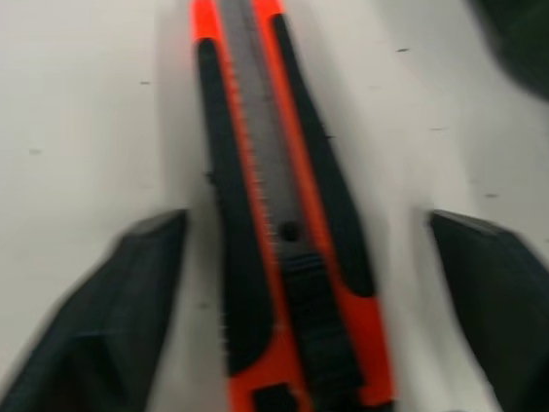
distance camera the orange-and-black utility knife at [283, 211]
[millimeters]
Roughly 98 millimeters.
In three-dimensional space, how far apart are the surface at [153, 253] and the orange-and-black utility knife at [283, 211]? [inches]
Roughly 1.4 inches.
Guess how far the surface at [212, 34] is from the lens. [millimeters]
Roughly 114 millimeters.
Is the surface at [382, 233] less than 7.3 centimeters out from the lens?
No.
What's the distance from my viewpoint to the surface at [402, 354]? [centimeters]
Roughly 9.9 centimeters.
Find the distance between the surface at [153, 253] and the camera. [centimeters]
Roughly 7.6 centimeters.
